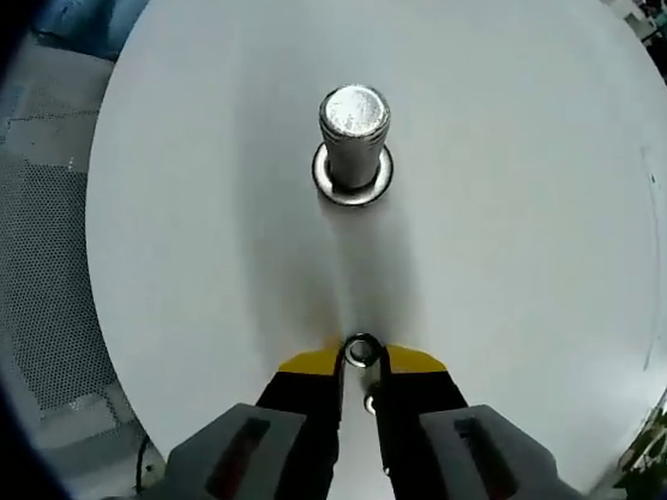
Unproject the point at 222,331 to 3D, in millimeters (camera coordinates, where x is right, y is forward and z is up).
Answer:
(-63, 128, -46)

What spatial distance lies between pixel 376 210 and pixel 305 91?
8.1 cm

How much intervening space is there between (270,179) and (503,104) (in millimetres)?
152

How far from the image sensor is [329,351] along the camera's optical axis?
0.334 ft

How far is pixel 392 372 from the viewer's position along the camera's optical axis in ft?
0.291

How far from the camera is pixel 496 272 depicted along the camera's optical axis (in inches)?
4.63

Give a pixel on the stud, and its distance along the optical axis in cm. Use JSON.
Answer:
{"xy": [354, 130], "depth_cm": 5.9}

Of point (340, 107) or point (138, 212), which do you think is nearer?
point (340, 107)

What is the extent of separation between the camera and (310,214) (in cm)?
12.4

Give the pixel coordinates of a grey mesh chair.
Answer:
[35, 273]

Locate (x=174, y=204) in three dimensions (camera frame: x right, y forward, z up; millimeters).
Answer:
(-97, 130, 26)

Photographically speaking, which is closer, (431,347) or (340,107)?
(340,107)

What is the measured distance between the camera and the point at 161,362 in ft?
0.434

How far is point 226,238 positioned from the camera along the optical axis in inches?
5.02

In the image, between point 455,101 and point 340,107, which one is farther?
point 455,101

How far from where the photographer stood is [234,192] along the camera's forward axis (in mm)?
127

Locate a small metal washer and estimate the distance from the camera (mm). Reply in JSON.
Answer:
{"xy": [362, 337], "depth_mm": 122}

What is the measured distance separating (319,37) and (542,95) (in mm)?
169

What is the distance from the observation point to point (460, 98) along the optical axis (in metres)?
0.118

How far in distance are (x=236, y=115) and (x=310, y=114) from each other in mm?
45
